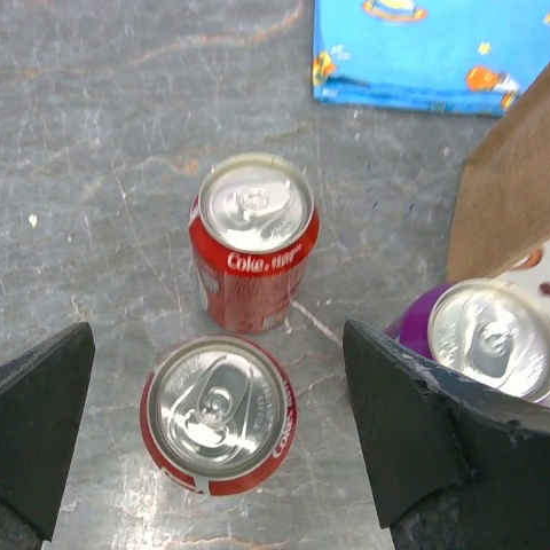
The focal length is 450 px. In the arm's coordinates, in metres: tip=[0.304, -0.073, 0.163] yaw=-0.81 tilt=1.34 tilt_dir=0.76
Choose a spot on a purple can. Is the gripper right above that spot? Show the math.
Purple can: pixel (480, 327)
Going straight down, the gripper lands at: (216, 361)
Error right in the picture ≈ 0.109 m
Error up in the picture ≈ 0.012 m
Picture right, in the arm's axes = (cos(yaw), sin(yaw)) = (cos(-0.81), sin(-0.81)) = (0.689, -0.724)
Picture up, in the arm's axes = (-sin(yaw), cos(yaw)) = (0.724, 0.689)
Move = error right × picture right + error up × picture up = 0.109 × (0.689, -0.724) + 0.012 × (0.724, 0.689) = (0.084, -0.071) m
New position = tip + move = (0.304, -0.073) + (0.084, -0.071) = (0.388, -0.144) m
Distance to move = √(0.084² + (-0.071)²) = 0.110 m
Lined up (within 0.02 m)? 0.110 ≥ 0.02, so no
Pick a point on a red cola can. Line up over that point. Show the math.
Red cola can: pixel (253, 222)
Going straight down, the gripper lands at: (216, 361)
Error right in the picture ≈ 0.018 m
Error up in the picture ≈ 0.063 m
Picture right, in the arm's axes = (cos(yaw), sin(yaw)) = (cos(-0.81), sin(-0.81)) = (0.689, -0.724)
Picture up, in the arm's axes = (-sin(yaw), cos(yaw)) = (0.724, 0.689)
Move = error right × picture right + error up × picture up = 0.018 × (0.689, -0.724) + 0.063 × (0.724, 0.689) = (0.058, 0.030) m
New position = tip + move = (0.304, -0.073) + (0.058, 0.030) = (0.362, -0.043) m
Distance to move = √(0.058² + 0.030²) = 0.065 m
Lined up to begin with (within 0.02 m)? 0.065 ≥ 0.02, so no
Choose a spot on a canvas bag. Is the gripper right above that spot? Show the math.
Canvas bag: pixel (520, 194)
Going straight down, the gripper lands at: (216, 361)
Error right in the picture ≈ 0.172 m
Error up in the picture ≈ 0.101 m
Picture right, in the arm's axes = (cos(yaw), sin(yaw)) = (cos(-0.81), sin(-0.81)) = (0.689, -0.724)
Picture up, in the arm's axes = (-sin(yaw), cos(yaw)) = (0.724, 0.689)
Move = error right × picture right + error up × picture up = 0.172 × (0.689, -0.724) + 0.101 × (0.724, 0.689) = (0.192, -0.055) m
New position = tip + move = (0.304, -0.073) + (0.192, -0.055) = (0.496, -0.128) m
Distance to move = √(0.192² + (-0.055)²) = 0.200 m
Lined up (within 0.02 m)? 0.200 ≥ 0.02, so no
